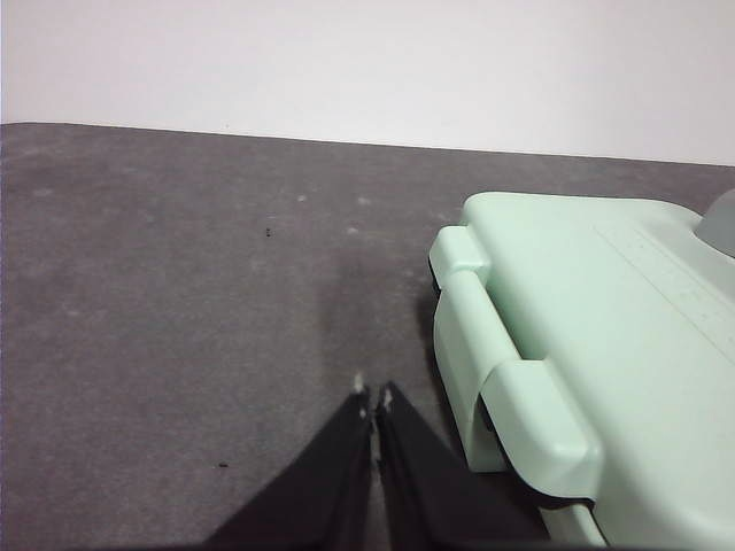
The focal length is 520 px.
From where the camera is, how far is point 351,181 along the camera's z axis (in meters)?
0.578

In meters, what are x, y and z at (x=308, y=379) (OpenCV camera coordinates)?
(-0.040, 0.060, 0.304)

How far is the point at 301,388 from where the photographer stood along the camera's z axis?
0.297 m

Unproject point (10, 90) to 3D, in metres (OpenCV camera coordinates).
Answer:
(-0.427, -0.218, 0.610)

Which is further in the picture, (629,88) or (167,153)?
(629,88)

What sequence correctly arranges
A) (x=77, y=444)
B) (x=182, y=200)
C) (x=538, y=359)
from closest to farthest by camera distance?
(x=538, y=359) → (x=77, y=444) → (x=182, y=200)

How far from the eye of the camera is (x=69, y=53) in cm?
59.8

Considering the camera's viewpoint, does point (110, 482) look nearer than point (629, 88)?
Yes

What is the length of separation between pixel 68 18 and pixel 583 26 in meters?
0.610

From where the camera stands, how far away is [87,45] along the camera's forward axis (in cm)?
59.6

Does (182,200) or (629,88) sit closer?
(182,200)

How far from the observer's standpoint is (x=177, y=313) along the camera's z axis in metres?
0.342

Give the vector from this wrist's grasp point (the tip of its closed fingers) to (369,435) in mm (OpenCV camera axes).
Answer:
(-2, 3, -16)

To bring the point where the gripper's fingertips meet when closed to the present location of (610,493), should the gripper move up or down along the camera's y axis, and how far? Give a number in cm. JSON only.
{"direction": "down", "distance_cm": 4.2}

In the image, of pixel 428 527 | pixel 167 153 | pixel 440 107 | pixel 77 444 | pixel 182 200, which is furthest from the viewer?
pixel 440 107

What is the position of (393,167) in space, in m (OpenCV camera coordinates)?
(0.021, -0.133, 0.633)

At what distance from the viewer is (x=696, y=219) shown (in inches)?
13.19

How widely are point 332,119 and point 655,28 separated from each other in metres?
0.431

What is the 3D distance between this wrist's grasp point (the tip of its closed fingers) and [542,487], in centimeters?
9.3

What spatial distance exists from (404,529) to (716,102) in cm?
86.1

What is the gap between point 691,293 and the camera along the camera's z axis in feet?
0.838

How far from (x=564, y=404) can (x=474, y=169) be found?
0.498 m

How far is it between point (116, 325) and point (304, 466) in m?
0.275

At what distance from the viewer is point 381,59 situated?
0.655m

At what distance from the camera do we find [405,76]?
26.33 inches

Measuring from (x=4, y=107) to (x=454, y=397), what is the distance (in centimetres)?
65.2

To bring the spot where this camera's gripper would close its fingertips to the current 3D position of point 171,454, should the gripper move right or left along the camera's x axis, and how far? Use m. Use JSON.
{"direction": "left", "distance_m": 0.099}
